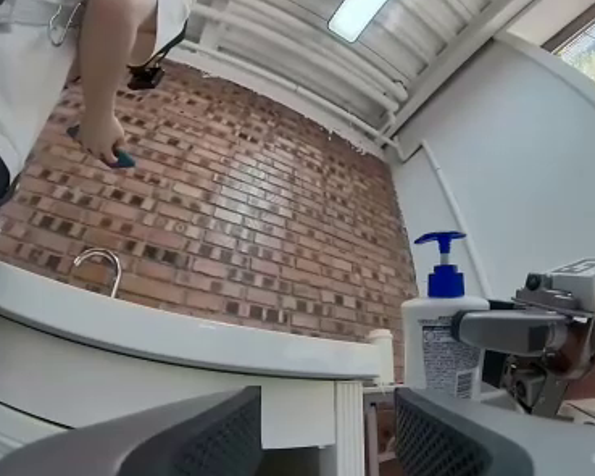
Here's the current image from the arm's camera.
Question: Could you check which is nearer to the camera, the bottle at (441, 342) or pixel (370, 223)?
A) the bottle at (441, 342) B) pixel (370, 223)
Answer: A) the bottle at (441, 342)

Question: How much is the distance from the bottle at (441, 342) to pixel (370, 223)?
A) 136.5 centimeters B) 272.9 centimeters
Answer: A) 136.5 centimeters

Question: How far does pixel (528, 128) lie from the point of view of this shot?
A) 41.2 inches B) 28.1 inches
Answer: A) 41.2 inches

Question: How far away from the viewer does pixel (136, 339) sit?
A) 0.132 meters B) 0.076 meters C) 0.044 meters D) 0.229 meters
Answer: D) 0.229 meters

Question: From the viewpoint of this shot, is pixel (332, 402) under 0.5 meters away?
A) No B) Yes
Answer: B) Yes

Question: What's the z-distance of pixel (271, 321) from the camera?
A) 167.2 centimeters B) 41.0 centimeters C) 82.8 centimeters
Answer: C) 82.8 centimeters

